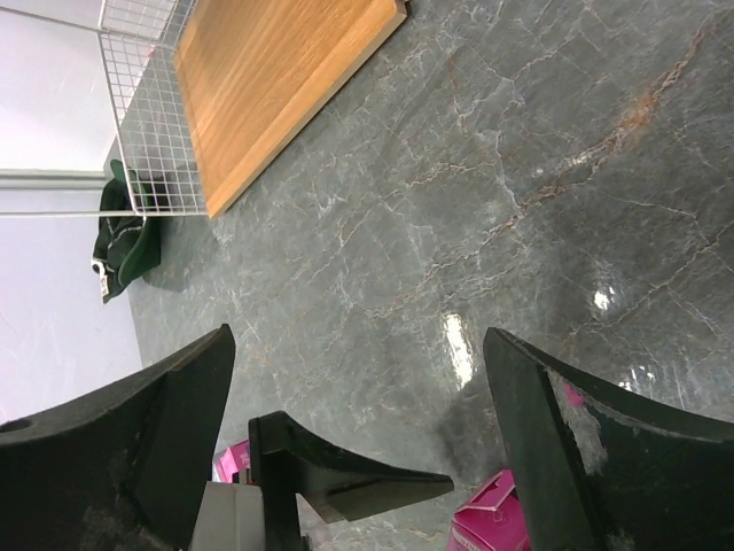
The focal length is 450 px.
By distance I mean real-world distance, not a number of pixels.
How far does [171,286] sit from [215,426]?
1.769ft

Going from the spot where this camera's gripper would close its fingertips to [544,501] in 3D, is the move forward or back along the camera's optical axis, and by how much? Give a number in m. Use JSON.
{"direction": "back", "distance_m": 0.047}

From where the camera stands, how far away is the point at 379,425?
1.040 ft

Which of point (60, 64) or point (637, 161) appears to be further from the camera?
point (60, 64)

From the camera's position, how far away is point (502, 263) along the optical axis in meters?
0.227

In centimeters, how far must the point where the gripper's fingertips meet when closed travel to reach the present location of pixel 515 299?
10.8

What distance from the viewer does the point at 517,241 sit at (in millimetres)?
220

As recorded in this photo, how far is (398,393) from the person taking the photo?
0.975 ft

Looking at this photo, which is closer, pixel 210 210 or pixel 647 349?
pixel 647 349

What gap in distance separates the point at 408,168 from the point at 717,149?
149 mm

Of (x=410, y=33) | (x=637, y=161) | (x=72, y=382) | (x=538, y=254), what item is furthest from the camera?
(x=72, y=382)

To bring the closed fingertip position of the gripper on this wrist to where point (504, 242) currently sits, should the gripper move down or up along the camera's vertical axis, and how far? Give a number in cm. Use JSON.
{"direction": "up", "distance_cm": 3.8}

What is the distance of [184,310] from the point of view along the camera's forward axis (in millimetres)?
591

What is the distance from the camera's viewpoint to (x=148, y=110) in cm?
59.9

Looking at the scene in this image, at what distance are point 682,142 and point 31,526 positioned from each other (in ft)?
0.692

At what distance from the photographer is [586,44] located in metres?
0.184

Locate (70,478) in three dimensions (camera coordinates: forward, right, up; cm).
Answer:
(6.6, -4.4, -3.0)

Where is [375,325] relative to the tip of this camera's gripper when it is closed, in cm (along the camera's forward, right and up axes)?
(15.8, 0.9, -1.3)

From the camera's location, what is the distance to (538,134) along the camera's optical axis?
20.5 centimetres

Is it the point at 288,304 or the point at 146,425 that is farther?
the point at 288,304

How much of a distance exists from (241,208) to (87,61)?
326 millimetres

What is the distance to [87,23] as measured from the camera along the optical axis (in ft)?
1.612

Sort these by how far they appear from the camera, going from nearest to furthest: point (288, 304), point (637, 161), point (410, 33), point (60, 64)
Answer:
point (637, 161) → point (410, 33) → point (288, 304) → point (60, 64)

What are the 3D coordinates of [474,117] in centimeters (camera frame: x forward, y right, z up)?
(22.9, 5.6, 8.1)

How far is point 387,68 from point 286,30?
98 millimetres

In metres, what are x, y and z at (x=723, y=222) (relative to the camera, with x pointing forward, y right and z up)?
(0.158, 0.128, 0.019)
